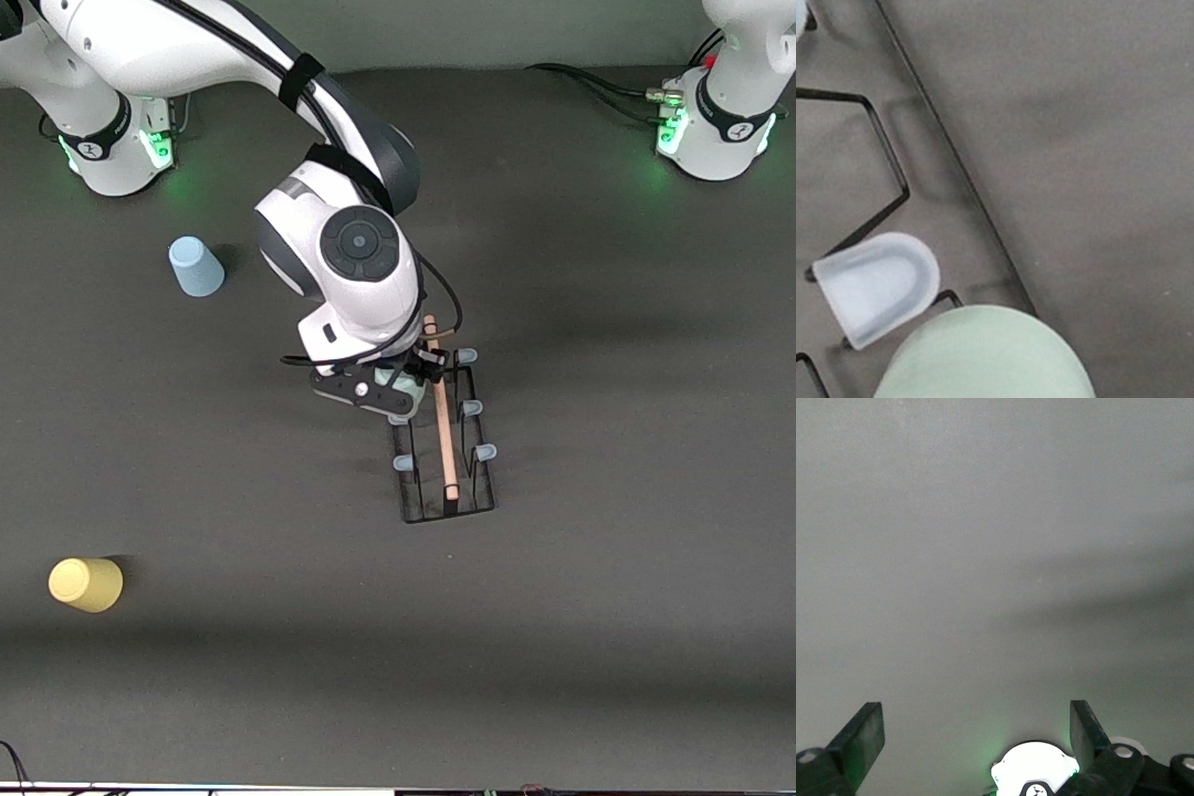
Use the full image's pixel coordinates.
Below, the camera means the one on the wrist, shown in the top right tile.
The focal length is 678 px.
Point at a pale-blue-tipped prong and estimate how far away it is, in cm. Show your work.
Position in the image: (875, 287)
Edges: (832, 309), (934, 256)
Apparent size = √((934 - 832)² + (309 - 256)²) = 115 px
True size ≈ 2.4 cm
Depth = focal length × true size / apparent size = 678 × 2.4 / 115 = 14.1 cm
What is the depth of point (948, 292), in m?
0.293
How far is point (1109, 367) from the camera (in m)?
0.306
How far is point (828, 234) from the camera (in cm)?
29.4
